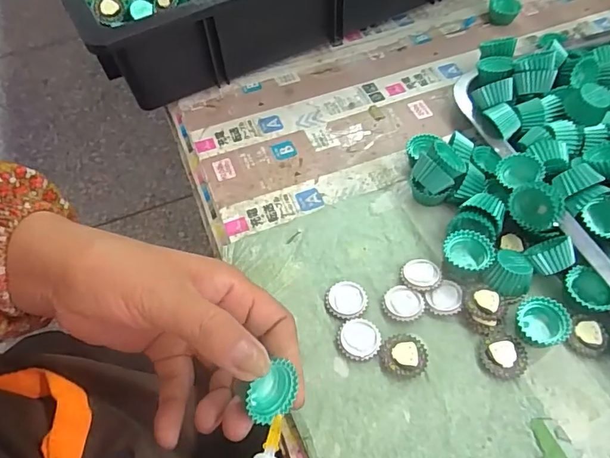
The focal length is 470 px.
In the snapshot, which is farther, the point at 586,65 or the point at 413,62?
the point at 413,62

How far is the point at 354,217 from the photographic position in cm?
36.8

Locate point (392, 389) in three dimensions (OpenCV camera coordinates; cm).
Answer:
(5.4, 9.9, 29.2)

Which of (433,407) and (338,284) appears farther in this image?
(338,284)

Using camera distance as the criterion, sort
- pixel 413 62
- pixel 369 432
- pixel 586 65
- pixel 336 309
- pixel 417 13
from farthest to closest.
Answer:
pixel 417 13, pixel 413 62, pixel 586 65, pixel 336 309, pixel 369 432

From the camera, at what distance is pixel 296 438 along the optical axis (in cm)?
28.2

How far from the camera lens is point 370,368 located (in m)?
0.299

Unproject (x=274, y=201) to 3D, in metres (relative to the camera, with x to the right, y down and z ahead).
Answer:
(-0.024, -0.022, 0.381)

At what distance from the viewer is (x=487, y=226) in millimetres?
331

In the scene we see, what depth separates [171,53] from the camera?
39.9cm

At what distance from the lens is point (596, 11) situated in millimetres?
525

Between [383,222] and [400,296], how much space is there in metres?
0.066

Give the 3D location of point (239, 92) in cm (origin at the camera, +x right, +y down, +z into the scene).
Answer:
(-6.4, -13.3, 46.1)

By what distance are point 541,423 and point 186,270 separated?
223 millimetres

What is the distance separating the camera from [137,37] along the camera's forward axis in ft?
1.194

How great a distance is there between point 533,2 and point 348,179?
0.338 meters

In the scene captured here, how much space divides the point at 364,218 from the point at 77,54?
1910mm

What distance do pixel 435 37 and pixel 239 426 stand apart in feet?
1.443

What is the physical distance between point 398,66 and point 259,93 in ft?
0.469

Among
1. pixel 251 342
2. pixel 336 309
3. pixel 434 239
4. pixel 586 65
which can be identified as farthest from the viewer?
pixel 586 65

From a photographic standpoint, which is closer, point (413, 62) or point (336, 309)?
point (336, 309)

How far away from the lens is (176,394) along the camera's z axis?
10.41 inches

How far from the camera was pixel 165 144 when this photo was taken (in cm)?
153.1
